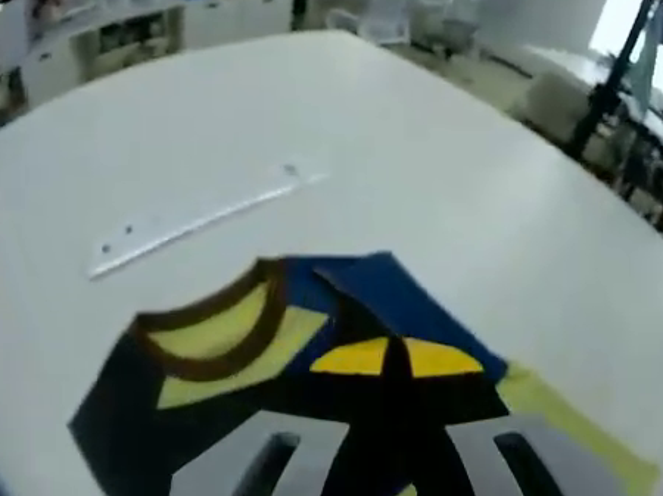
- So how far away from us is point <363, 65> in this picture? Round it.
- About 62 cm.
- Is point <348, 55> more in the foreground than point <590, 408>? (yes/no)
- no
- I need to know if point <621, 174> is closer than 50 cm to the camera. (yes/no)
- no
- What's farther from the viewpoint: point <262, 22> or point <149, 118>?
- Point <262, 22> is further.
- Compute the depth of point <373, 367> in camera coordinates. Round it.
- It's 9 cm away.
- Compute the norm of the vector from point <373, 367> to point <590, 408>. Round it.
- That's roughly 27 cm.
